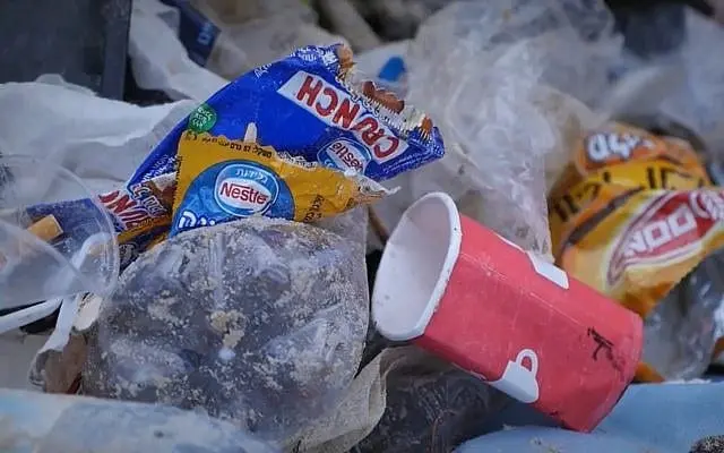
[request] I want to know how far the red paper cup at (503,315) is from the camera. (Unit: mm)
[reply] 548
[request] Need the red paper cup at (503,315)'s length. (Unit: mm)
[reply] 93
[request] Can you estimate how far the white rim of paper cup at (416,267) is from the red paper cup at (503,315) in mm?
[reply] 45
